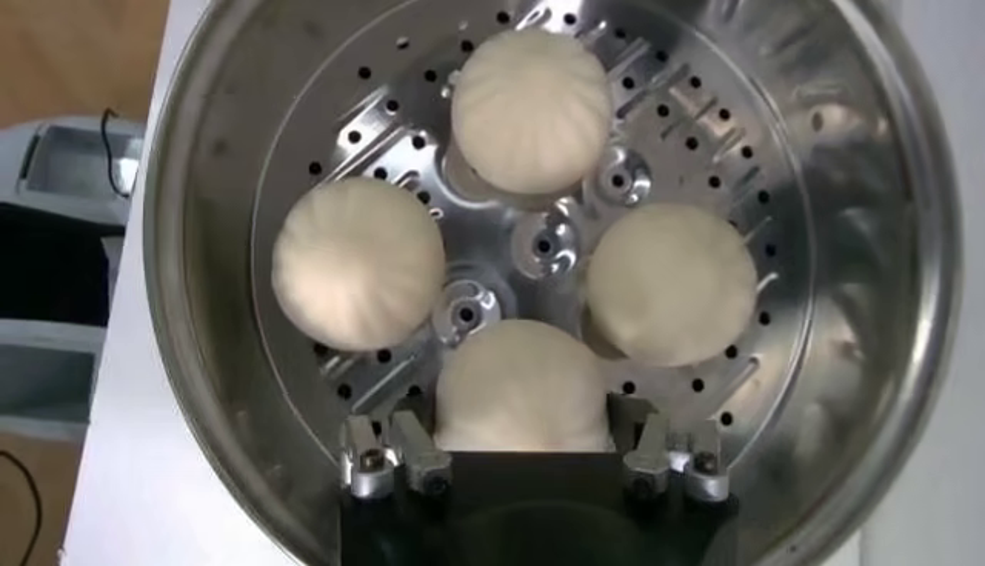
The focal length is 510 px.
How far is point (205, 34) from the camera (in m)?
0.178
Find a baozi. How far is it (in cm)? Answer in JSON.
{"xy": [520, 385], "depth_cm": 22.4}
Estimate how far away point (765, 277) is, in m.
0.259
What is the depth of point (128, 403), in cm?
37.6
